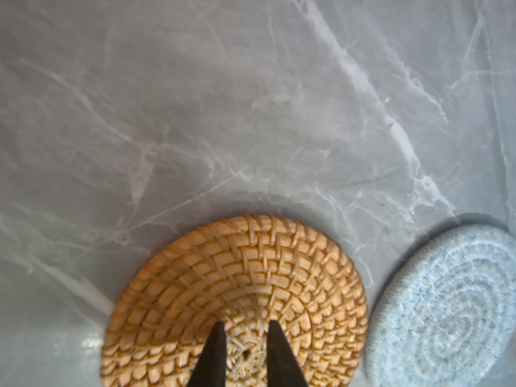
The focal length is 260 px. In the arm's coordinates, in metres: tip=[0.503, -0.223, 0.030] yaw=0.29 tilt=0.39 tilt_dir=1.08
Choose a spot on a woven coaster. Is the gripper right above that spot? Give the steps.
Woven coaster: pixel (247, 266)
Where the gripper would land: (240, 327)
Offset right in the image ≈ 0.003 m
Offset up in the image ≈ 0.023 m
Image right, in the arm's axes = (cos(yaw), sin(yaw)) = (cos(0.29), sin(0.29)) = (0.958, 0.286)
Image up, in the arm's axes = (-sin(yaw), cos(yaw)) = (-0.286, 0.958)
Move = offset right × image right + offset up × image up = 0.003 × (0.958, 0.286) + 0.023 × (-0.286, 0.958) = (-0.004, 0.023) m
Goal = tip + move = (0.503, -0.223) + (-0.004, 0.023) = (0.499, -0.200) m
Length of the move = √((-0.004)² + 0.023²) = 0.023 m
Lined up (within 0.02 m)? 0.023 ≥ 0.02, so no
